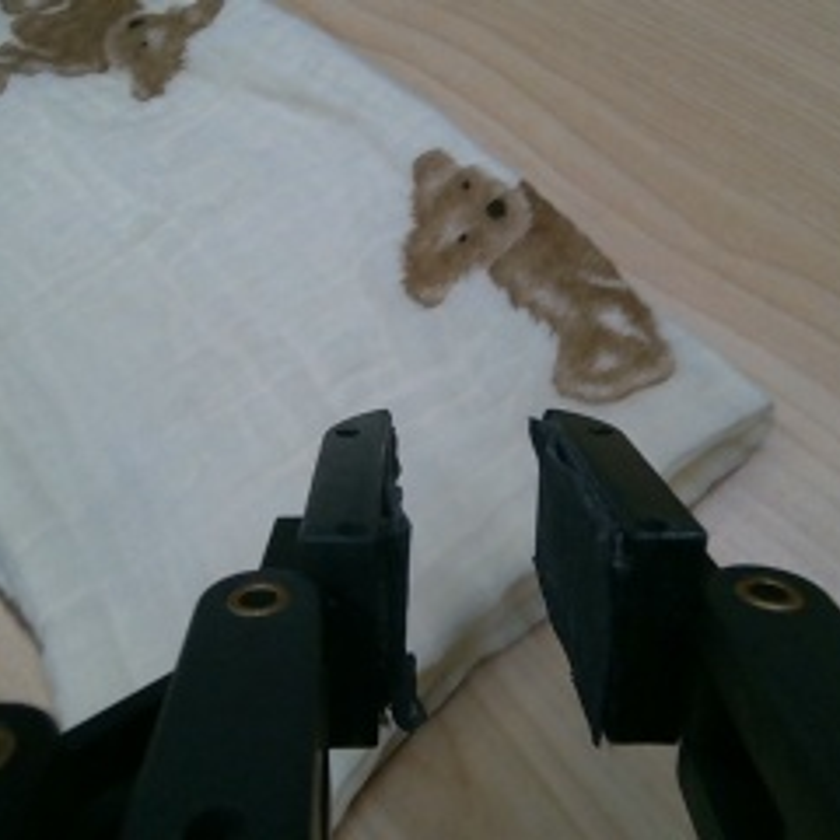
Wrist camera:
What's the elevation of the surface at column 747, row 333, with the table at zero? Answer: 0 millimetres
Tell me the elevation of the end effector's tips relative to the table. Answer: 41 millimetres
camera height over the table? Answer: 144 millimetres
